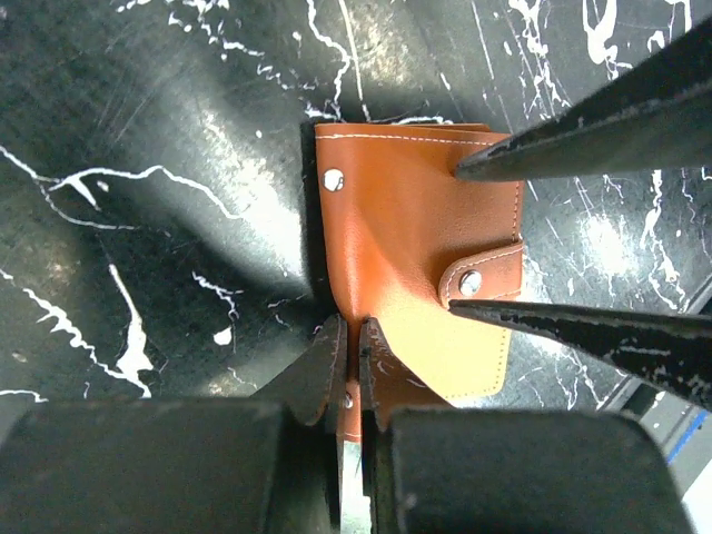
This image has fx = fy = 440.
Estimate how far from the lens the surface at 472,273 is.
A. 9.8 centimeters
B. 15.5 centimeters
B. 15.5 centimeters
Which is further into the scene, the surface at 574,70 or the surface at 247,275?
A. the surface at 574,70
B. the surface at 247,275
A. the surface at 574,70
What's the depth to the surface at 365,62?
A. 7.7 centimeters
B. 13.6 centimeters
B. 13.6 centimeters
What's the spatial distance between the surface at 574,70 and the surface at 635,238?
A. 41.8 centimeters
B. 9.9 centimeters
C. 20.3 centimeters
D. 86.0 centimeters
B. 9.9 centimeters
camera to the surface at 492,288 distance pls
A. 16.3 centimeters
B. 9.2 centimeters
A. 16.3 centimeters
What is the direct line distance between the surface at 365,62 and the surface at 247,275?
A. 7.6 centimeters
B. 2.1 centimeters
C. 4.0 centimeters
A. 7.6 centimeters
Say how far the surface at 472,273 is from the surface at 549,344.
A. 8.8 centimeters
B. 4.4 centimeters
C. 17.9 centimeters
A. 8.8 centimeters
